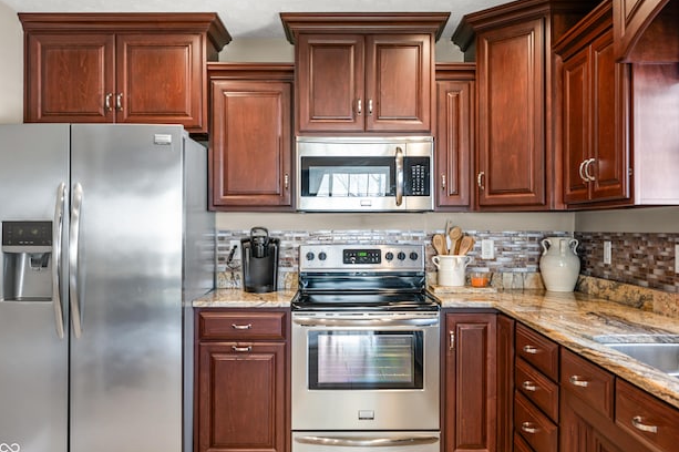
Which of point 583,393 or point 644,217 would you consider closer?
point 583,393

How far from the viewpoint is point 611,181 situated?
6.21ft

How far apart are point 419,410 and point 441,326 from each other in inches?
17.1

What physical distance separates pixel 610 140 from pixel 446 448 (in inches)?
64.1

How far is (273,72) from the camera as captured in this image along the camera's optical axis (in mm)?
2683

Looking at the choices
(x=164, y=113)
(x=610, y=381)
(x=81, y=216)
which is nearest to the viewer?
(x=610, y=381)

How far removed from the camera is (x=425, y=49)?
8.52 ft

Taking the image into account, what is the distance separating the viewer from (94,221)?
2.19 m

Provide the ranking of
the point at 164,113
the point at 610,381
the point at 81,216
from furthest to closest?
the point at 164,113, the point at 81,216, the point at 610,381

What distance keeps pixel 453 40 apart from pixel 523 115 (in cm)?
78

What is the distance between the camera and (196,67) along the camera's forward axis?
260cm

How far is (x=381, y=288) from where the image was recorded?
286 cm

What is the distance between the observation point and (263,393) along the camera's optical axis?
2363 mm

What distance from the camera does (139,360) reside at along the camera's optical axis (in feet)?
7.26

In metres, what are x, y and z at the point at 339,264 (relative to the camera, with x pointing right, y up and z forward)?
(0.00, -0.23, 2.87)

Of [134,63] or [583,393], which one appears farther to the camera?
[134,63]

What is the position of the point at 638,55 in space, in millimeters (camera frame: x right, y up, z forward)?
(1089, 619, 1711)

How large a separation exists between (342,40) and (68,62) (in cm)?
150

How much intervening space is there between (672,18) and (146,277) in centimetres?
236

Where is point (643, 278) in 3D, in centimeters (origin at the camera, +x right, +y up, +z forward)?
(145, -25, 223)

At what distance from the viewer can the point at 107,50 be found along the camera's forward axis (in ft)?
8.50

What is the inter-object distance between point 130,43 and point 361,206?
1.55m

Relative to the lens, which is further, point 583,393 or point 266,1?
point 266,1
